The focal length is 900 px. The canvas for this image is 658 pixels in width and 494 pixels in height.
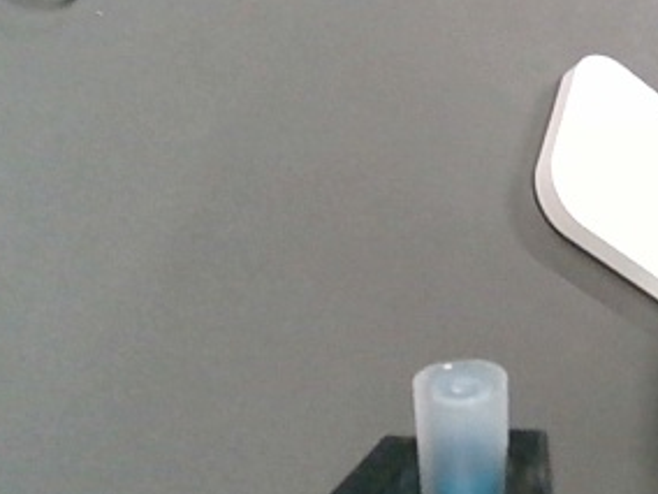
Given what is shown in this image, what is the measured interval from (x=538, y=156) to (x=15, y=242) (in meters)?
0.247

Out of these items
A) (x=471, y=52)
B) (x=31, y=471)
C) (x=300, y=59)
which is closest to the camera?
(x=31, y=471)

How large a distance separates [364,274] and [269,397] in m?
0.066

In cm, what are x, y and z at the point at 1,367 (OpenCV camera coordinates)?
(-9.8, 3.6, 29.8)

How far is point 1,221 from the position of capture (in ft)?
1.030

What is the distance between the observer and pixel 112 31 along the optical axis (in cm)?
35.9

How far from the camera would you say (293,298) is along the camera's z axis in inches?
13.85

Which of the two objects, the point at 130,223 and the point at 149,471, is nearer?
the point at 149,471

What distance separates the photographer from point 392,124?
1.338 feet

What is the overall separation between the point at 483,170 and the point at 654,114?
0.124m

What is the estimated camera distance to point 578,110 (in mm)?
446

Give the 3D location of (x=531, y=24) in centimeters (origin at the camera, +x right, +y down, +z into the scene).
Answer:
(11.2, -12.4, 48.2)

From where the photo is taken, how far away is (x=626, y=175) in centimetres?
44.4

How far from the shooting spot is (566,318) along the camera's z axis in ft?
1.355

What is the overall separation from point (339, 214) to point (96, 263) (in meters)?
0.100

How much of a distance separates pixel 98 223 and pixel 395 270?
0.118 metres

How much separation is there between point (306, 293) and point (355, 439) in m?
0.058

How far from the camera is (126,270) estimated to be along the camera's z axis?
0.327 m

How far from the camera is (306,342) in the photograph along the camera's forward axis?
0.348 m

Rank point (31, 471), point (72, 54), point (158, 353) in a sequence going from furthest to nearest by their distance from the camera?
1. point (72, 54)
2. point (158, 353)
3. point (31, 471)

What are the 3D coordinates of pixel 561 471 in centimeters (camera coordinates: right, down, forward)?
(9.9, 9.6, 37.9)

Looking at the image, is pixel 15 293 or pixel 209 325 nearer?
pixel 15 293

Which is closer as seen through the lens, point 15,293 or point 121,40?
point 15,293
